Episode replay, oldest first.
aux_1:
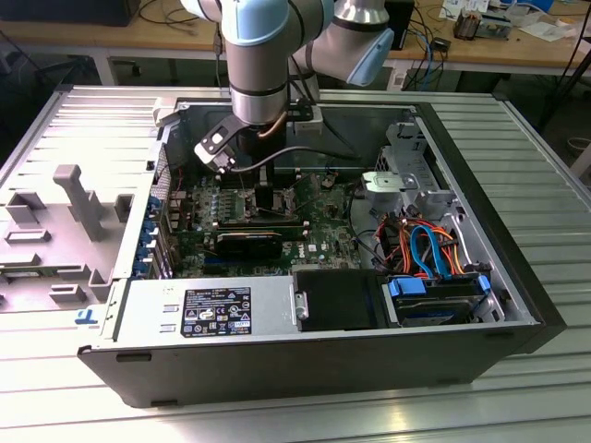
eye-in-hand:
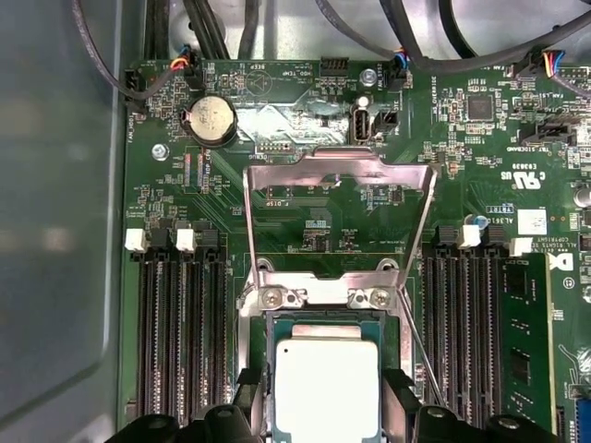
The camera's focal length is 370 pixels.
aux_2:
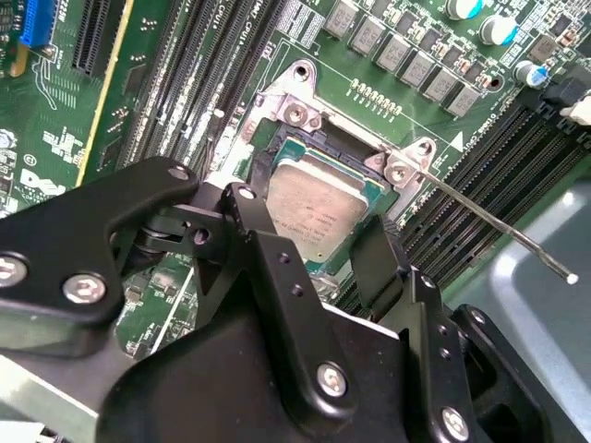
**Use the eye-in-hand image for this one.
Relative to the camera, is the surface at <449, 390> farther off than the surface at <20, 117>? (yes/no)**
yes

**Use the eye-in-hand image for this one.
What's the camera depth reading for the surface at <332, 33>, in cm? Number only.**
18.4

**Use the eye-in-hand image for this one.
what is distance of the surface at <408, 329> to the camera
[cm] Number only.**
15.9

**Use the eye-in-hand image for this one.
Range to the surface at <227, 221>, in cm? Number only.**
16.4

